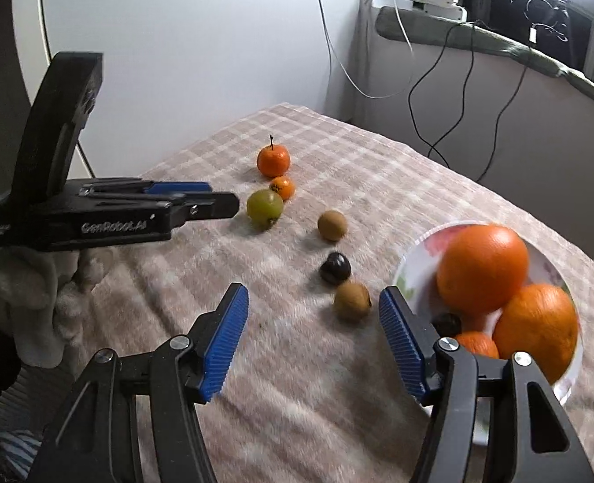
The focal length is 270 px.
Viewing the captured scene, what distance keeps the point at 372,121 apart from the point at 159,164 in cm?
51.8

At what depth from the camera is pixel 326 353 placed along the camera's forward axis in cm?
16.8

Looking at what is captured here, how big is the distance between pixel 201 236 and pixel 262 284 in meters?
0.08

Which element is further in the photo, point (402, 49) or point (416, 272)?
point (402, 49)

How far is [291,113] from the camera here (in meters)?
0.41

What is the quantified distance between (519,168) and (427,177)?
1.128 ft

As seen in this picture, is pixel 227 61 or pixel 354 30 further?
pixel 354 30

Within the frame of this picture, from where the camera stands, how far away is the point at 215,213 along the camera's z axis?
0.585ft

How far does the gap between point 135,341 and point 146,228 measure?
11.1 centimetres

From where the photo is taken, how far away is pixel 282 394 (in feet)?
0.49

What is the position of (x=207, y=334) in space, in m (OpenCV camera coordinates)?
(-0.030, 0.031, 0.083)

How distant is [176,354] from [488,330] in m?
0.20

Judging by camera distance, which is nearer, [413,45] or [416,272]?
[416,272]

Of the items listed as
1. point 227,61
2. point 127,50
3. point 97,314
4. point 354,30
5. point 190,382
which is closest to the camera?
point 190,382

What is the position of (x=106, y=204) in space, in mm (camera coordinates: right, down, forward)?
(-97, -16, 112)

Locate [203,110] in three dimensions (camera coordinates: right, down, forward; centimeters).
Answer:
(-14.9, -20.0, 36.9)

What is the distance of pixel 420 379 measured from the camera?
0.07 metres

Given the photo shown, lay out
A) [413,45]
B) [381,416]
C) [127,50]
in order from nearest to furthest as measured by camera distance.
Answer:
[381,416]
[127,50]
[413,45]

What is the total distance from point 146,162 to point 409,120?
0.54 m

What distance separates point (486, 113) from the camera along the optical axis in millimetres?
399

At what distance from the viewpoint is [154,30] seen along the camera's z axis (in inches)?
9.25

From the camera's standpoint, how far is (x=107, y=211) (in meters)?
0.10

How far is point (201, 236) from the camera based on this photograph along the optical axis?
0.792 feet
